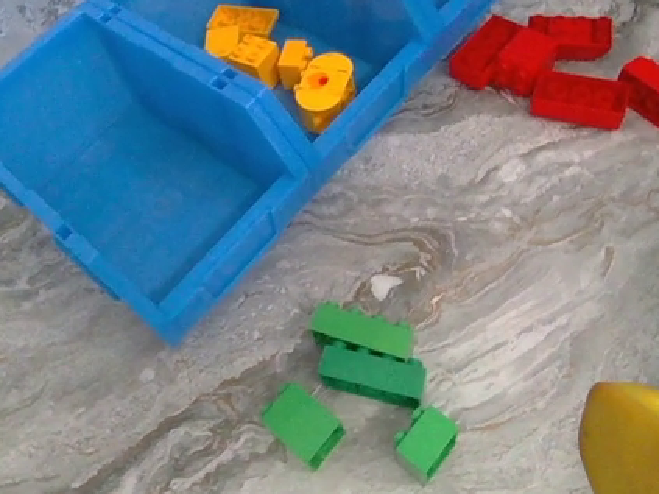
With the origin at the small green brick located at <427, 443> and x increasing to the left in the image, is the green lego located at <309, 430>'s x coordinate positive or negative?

Positive

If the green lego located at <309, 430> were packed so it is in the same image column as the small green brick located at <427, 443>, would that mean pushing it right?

Yes

